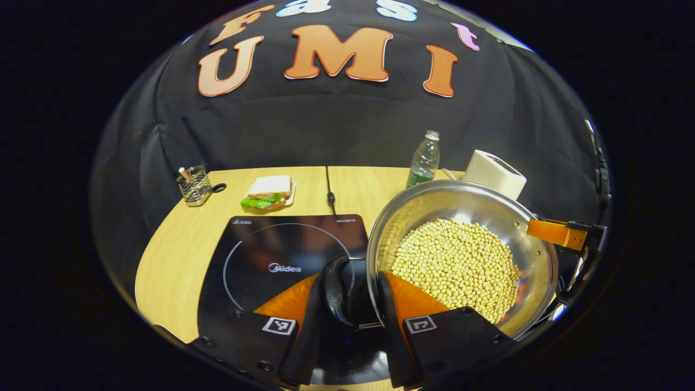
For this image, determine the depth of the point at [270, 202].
389 millimetres

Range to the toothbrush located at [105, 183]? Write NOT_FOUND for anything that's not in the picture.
NOT_FOUND

